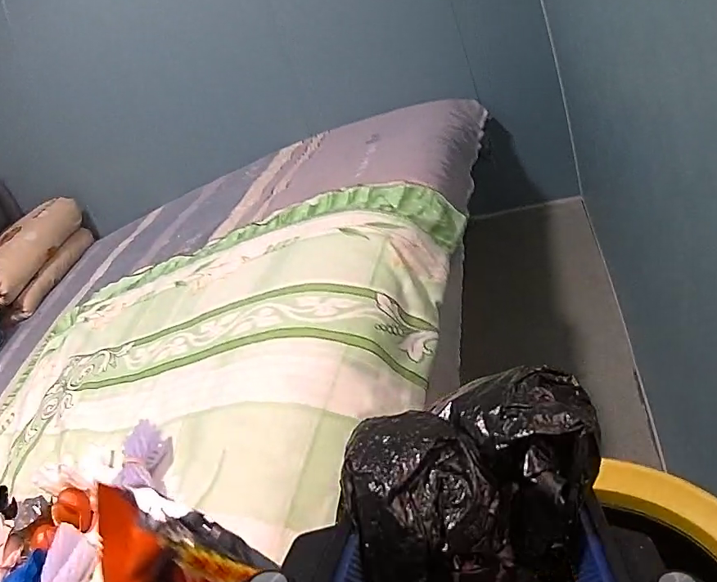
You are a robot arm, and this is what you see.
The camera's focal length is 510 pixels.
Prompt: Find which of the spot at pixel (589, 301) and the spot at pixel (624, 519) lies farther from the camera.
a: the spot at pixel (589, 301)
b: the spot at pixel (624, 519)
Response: a

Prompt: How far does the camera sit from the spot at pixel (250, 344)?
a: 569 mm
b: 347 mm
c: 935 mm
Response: a

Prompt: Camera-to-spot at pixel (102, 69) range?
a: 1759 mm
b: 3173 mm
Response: a

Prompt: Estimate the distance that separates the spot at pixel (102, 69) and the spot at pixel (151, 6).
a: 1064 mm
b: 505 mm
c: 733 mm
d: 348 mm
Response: d

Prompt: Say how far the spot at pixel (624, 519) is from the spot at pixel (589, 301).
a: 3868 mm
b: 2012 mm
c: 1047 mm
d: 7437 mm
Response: c

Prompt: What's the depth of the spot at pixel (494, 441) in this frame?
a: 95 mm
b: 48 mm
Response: a

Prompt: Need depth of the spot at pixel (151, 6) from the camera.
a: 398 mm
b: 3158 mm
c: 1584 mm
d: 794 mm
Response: c

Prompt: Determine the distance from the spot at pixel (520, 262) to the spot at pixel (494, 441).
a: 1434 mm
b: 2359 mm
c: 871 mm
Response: a

